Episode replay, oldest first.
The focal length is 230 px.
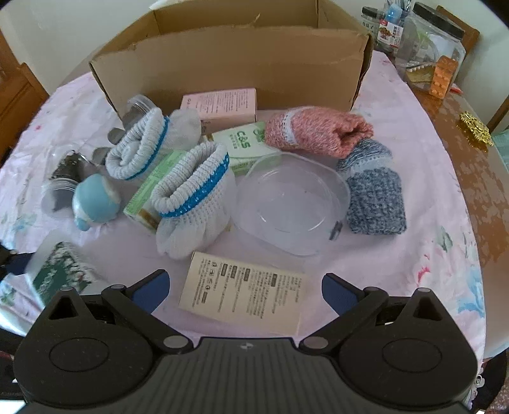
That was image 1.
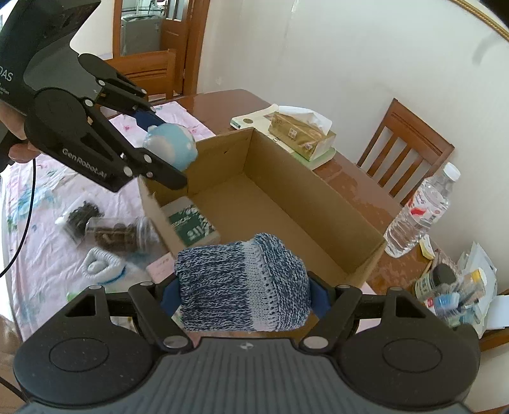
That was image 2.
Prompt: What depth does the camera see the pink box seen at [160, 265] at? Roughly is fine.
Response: Looks like 29 cm.

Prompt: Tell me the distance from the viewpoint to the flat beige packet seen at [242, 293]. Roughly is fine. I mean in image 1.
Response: That's 14 cm.

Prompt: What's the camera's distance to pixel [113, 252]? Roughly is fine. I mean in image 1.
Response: The camera is 19 cm from pixel [113, 252].

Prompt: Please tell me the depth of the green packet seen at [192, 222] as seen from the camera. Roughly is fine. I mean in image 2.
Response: I'd estimate 32 cm.

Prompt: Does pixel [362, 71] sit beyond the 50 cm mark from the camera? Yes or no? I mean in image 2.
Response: Yes

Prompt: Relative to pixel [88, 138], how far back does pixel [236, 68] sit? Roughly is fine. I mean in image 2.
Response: Depth difference is 152 cm.

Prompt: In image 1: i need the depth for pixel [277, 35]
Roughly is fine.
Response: It's roughly 16 cm from the lens.

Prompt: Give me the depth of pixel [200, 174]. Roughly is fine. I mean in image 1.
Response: Estimated at 14 cm.

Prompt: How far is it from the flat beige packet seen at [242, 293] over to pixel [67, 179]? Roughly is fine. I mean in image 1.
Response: The distance is about 20 cm.

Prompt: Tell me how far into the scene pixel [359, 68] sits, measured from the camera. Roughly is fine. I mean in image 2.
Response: Pixel [359, 68] sits about 97 cm away.

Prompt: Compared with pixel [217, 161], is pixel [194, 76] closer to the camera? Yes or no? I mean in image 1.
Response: No

